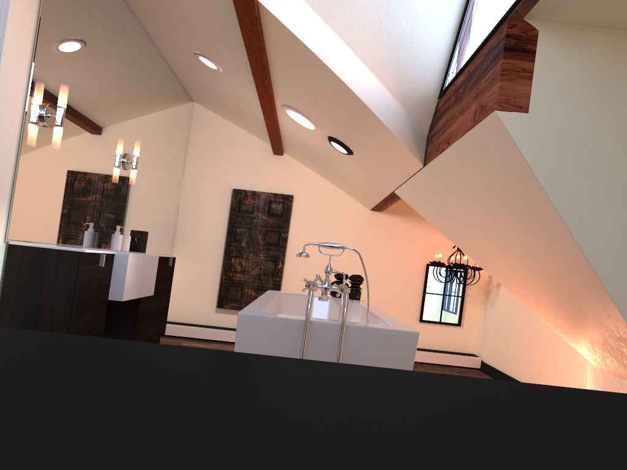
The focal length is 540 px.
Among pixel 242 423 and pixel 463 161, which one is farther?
pixel 463 161

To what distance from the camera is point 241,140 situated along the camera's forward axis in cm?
586

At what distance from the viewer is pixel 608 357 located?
2.36 m

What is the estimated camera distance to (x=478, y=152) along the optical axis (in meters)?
2.41

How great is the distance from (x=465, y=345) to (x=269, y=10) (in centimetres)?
433

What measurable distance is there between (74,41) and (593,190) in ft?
8.93

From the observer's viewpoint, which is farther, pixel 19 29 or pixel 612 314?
pixel 19 29

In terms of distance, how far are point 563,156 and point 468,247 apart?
4.31ft

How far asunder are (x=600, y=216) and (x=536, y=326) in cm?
266

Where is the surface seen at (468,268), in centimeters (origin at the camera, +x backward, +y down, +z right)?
(-541, 12, 155)

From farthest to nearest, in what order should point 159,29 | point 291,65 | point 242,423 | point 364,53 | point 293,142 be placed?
point 293,142
point 159,29
point 291,65
point 364,53
point 242,423

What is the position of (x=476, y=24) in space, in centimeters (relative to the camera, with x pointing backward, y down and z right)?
(-269, -115, 81)

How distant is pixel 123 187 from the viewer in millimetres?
4034

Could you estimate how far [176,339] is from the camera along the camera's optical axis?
5.48m

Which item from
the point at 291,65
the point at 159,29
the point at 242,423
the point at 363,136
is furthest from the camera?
the point at 159,29

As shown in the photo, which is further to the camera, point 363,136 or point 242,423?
point 363,136

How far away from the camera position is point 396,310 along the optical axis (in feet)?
19.2

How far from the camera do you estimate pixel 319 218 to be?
230 inches

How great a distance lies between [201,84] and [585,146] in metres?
3.68

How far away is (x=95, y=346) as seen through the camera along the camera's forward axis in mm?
644

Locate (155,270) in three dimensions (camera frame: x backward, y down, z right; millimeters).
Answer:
(-3569, 93, -1041)

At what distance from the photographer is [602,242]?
6.70 ft

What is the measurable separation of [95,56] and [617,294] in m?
3.07
